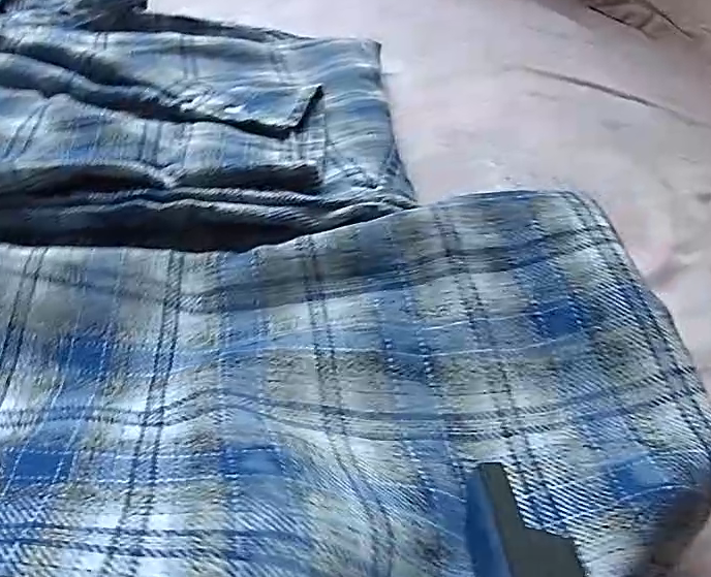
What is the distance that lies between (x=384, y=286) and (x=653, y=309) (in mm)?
75

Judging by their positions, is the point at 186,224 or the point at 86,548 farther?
the point at 186,224

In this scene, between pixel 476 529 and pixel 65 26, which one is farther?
pixel 65 26

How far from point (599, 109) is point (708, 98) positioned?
25.4 centimetres

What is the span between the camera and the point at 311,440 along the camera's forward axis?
0.456ft

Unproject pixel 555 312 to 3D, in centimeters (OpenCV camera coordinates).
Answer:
(5.4, 0.6, 16.7)

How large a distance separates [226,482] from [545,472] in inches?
2.65

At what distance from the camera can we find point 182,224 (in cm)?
21.3

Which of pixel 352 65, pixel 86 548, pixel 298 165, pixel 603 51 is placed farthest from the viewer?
pixel 603 51

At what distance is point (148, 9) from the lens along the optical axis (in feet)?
1.43

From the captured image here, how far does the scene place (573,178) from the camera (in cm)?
34.4

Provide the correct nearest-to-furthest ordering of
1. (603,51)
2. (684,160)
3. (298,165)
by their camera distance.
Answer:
(298,165) < (684,160) < (603,51)

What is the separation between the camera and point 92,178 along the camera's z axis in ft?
0.70

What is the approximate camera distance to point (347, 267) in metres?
0.19

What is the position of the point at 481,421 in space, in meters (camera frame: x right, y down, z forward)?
(0.029, 0.031, 0.146)

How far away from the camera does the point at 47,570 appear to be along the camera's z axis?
78 mm

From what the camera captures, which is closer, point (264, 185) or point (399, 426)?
point (399, 426)

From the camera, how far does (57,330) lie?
161 mm

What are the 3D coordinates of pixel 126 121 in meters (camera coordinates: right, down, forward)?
(-0.093, -0.068, 0.241)

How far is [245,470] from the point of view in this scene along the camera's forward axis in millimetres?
121

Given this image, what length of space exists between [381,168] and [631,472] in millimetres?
175

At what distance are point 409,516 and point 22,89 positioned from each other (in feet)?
0.87
